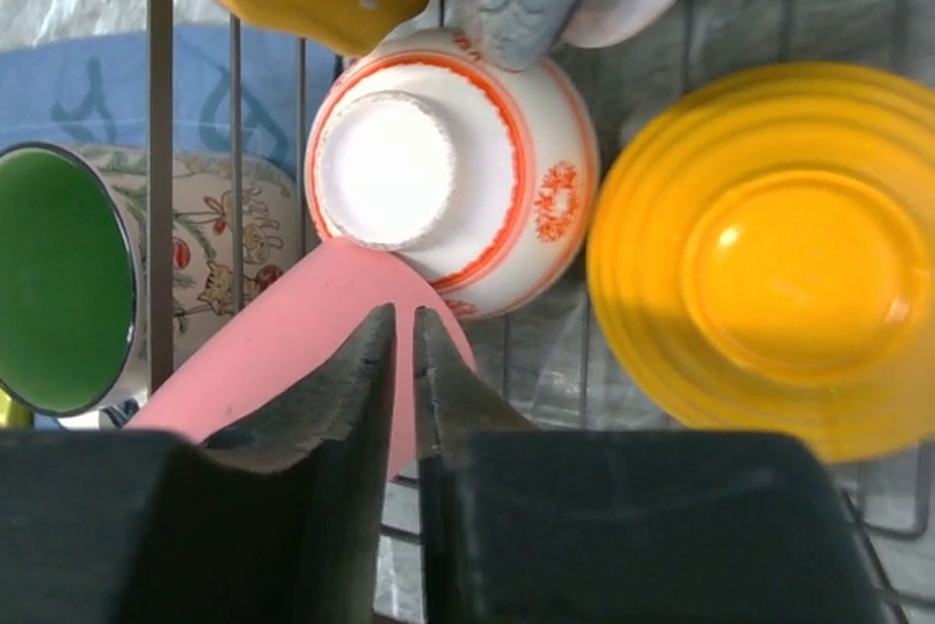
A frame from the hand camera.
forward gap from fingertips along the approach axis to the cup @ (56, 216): 10.4 cm
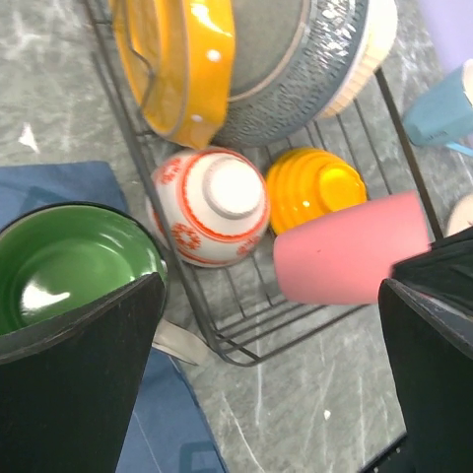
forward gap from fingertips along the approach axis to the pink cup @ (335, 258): 7.4 cm
